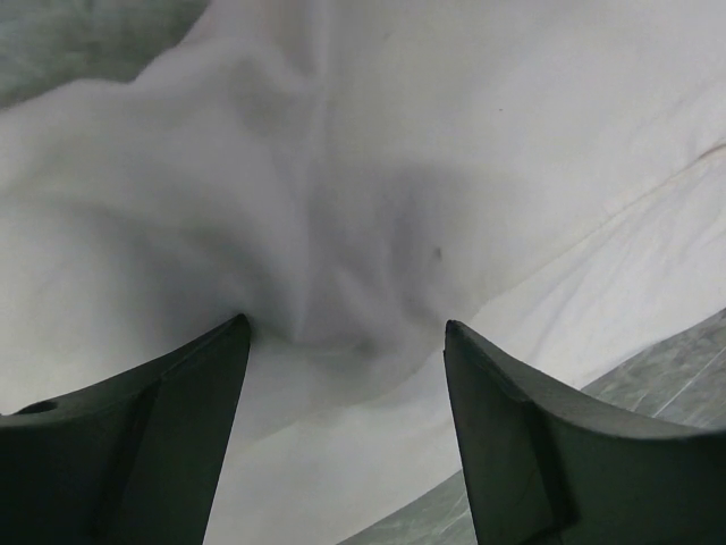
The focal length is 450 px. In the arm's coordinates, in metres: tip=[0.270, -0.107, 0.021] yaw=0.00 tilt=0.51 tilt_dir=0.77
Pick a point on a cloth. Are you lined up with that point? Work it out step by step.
Cloth: pixel (354, 175)
Spot straight below the gripper: (332, 307)
Error right in the image ≈ 0.008 m
Error up in the image ≈ 0.048 m
Image right, in the arm's axes = (cos(yaw), sin(yaw)) = (cos(0.00), sin(0.00)) = (1.000, 0.000)
Image up, in the arm's axes = (-sin(yaw), cos(yaw)) = (0.000, 1.000)
Move = error right * image right + error up * image up = 0.008 * (1.000, 0.000) + 0.048 * (0.000, 1.000) = (0.008, 0.048) m
New position = tip + move = (0.270, -0.107) + (0.008, 0.048) = (0.278, -0.059) m
Distance to move = sqrt(0.008^2 + 0.048^2) = 0.049 m
Lined up (within 0.02 m)? 0.049 >= 0.02, so no
